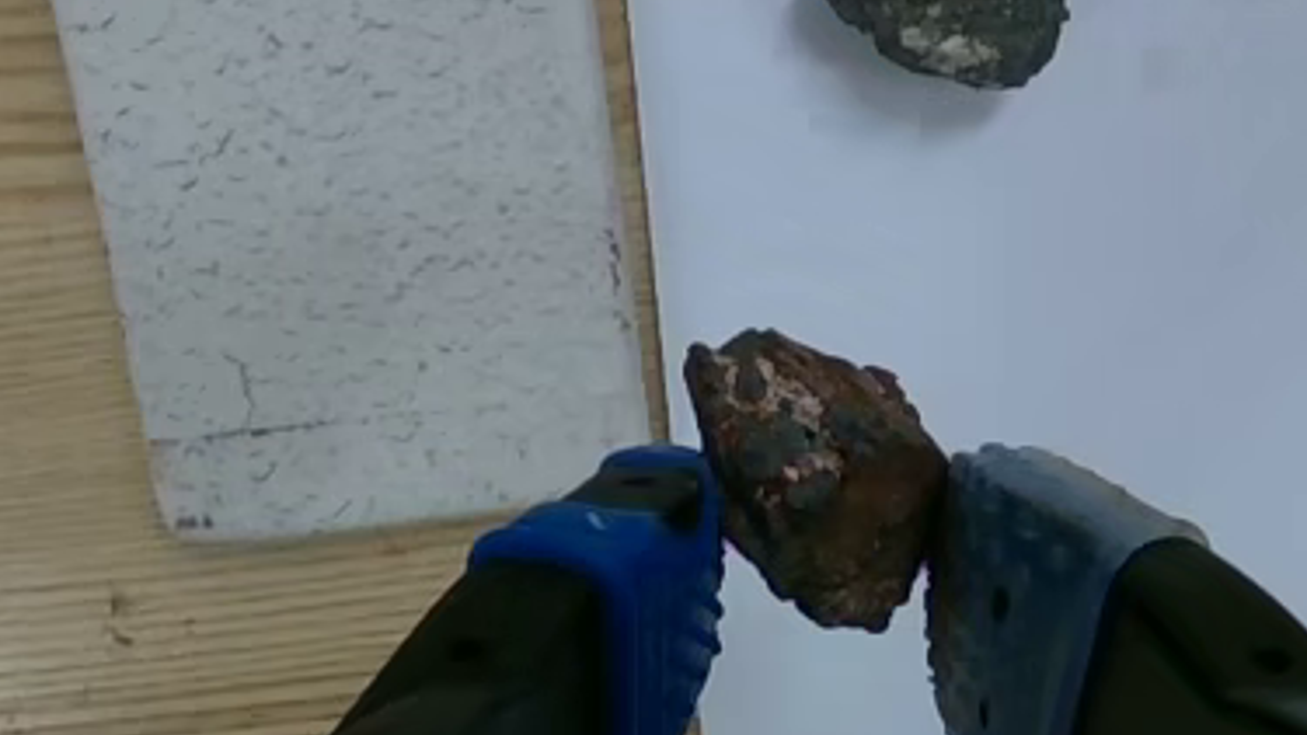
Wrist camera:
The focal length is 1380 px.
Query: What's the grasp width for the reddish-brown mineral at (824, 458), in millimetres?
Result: 21 millimetres
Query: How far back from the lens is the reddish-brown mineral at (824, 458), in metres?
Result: 0.129 metres
